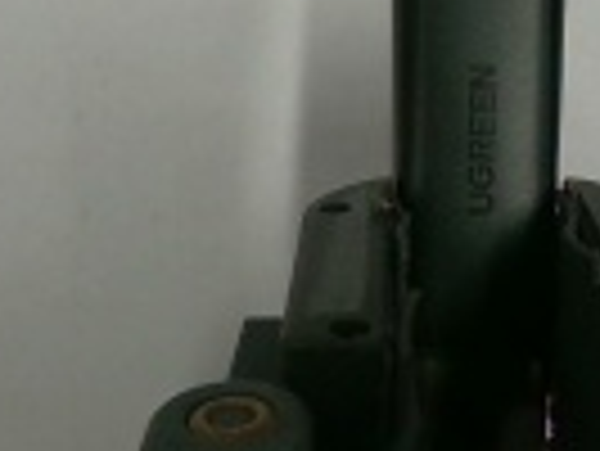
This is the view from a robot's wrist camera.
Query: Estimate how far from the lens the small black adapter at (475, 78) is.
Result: around 8.8 centimeters
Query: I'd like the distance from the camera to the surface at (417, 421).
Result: around 9.0 centimeters
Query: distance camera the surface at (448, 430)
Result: around 9.3 centimeters
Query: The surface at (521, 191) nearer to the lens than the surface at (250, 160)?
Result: yes
